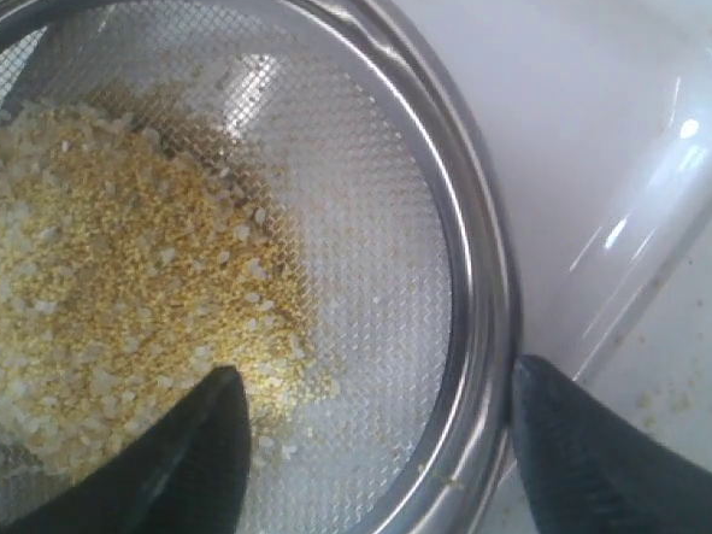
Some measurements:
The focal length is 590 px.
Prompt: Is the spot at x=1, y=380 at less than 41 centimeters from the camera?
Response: Yes.

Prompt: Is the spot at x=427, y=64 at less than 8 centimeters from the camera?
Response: No.

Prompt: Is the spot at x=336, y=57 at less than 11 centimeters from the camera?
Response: No.

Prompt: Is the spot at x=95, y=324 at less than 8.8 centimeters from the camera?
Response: No.

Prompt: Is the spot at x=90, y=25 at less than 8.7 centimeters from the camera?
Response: No.

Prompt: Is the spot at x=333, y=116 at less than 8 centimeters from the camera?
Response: No.

